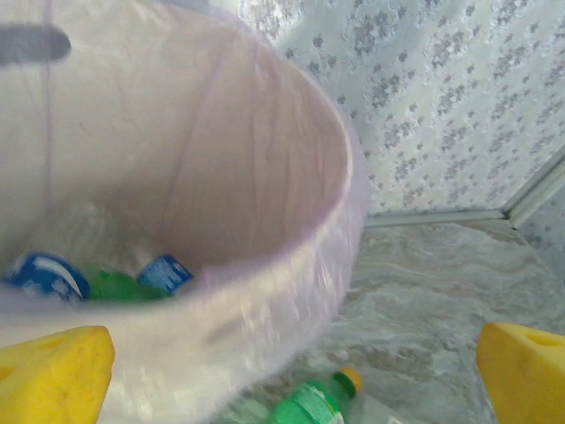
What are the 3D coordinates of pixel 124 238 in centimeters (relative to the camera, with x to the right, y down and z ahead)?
(-17.9, 3.0, 41.2)

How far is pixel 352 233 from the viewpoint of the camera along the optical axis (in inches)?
6.67

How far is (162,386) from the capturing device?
13.3 cm

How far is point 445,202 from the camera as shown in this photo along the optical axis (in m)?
0.712

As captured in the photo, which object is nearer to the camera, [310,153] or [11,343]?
[11,343]

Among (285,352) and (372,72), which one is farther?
(372,72)

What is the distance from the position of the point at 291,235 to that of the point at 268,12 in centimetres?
22.0

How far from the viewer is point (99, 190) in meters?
0.366

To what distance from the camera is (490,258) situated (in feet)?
2.136

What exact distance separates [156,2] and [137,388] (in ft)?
0.866

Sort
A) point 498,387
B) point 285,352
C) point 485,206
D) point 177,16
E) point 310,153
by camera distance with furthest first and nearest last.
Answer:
point 485,206 > point 177,16 > point 310,153 > point 285,352 > point 498,387

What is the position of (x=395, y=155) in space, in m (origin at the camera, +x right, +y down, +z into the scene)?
(0.176, -0.088, 0.561)

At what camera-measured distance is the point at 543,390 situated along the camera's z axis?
0.223ft

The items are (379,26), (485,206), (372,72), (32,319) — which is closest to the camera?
(32,319)

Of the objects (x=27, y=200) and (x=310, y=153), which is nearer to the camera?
(x=310, y=153)

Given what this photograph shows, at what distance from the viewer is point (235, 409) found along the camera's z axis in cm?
37.2

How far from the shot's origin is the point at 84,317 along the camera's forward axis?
4.27 inches

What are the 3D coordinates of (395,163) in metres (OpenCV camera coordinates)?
(0.181, -0.078, 0.577)

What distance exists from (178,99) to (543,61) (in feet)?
1.672

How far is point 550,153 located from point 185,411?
0.814 m

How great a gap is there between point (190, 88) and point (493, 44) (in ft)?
1.286

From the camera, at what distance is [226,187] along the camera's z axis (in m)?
0.351

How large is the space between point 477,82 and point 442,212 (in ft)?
0.961
